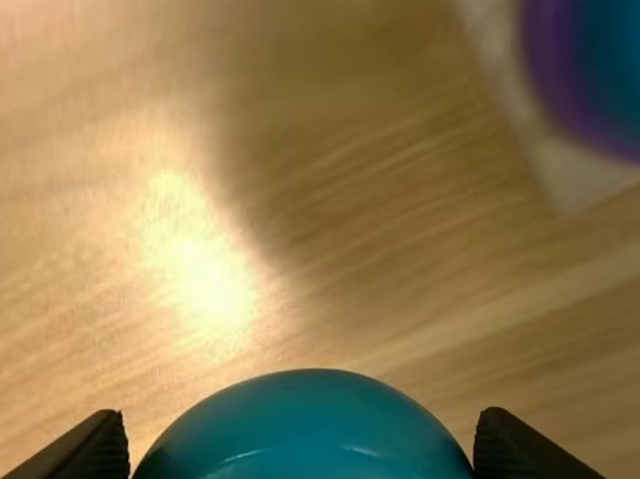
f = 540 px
The scene depth at the spot at (124, 269) is 17.4 cm.
Between the spot at (229, 416) and the spot at (303, 6), the lens is nearest to the spot at (229, 416).
As for the spot at (356, 459) and the spot at (55, 103), the farther away is the spot at (55, 103).
